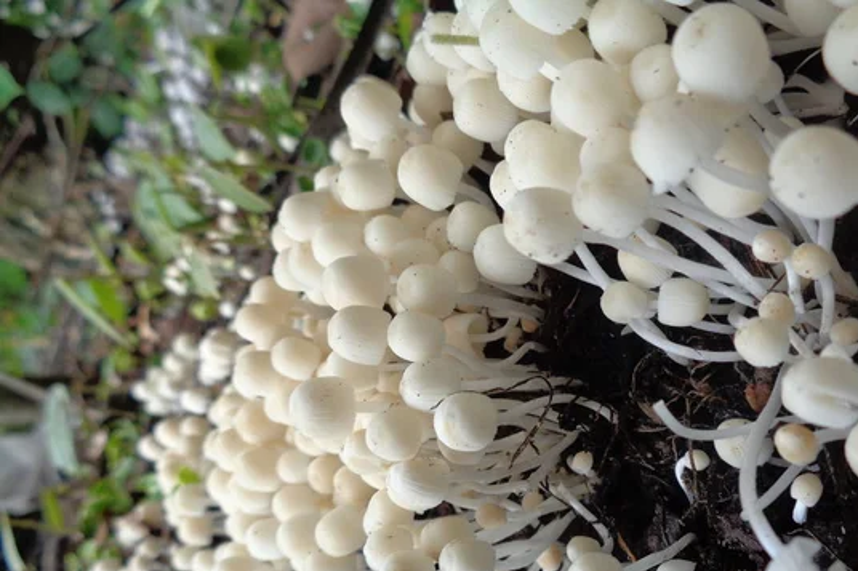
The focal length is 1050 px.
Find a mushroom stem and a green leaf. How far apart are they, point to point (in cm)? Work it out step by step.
Mushroom stem: at (751, 472), depth ≈ 12.5 cm
Green leaf: at (60, 431), depth ≈ 26.9 cm
Gap across the image ≈ 14.0 cm
Depth gap = 26.9 − 12.5 = 14.4 cm
Total distance = √(gap across the image² + depth gap²) = √(14.0² + 14.4²) = 20.1 cm
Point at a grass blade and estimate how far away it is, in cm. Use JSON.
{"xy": [90, 312], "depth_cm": 26.5}
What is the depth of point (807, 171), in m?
0.112
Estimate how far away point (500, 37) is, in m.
0.132
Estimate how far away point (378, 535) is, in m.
0.145
